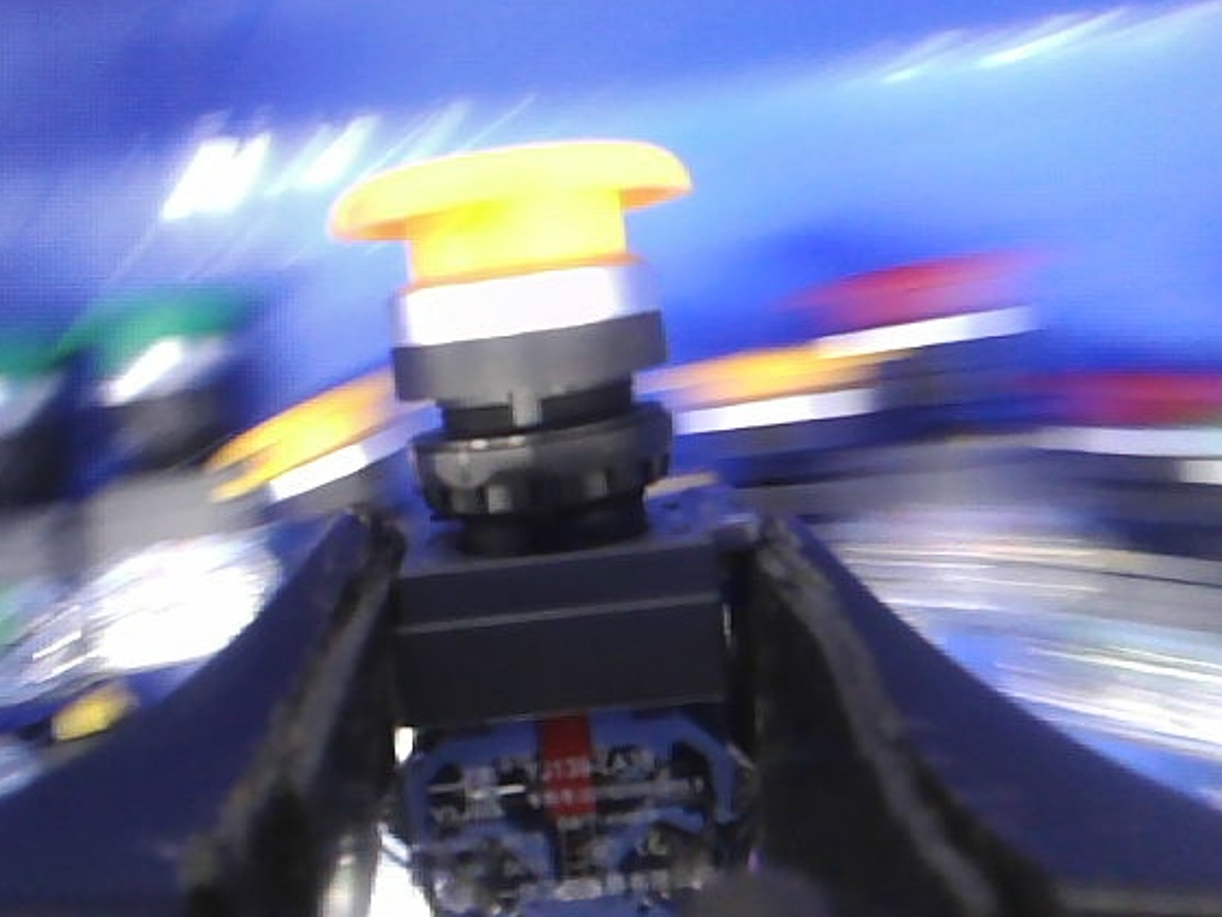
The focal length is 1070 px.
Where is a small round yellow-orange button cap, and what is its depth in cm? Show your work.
Location: (520, 208)
Opposite edges: (335, 233), (688, 188)
Apparent size = sqrt((688 - 335)^2 + (233 - 188)^2) = 356 px
True size ≈ 3.8 cm
Depth = focal length * true size / apparent size = 1070 * 3.8 / 356 = 11.4 cm
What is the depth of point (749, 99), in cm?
27.7
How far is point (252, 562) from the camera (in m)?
0.239
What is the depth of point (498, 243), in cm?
10.5
